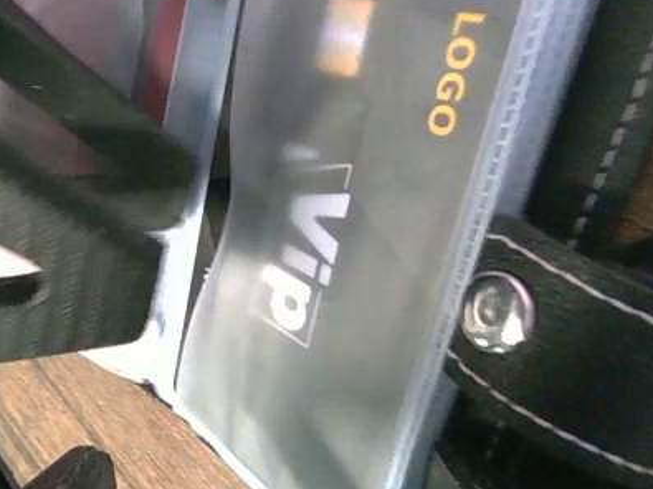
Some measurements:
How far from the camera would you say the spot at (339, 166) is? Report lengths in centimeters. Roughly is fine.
Around 9cm.

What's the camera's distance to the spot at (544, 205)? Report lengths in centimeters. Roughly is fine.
Around 9cm.

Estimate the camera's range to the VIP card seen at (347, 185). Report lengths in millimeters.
Around 94mm.

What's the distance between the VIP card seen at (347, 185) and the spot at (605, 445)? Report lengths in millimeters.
Around 46mm.

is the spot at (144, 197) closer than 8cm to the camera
No.

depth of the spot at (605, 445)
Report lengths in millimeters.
Around 74mm.

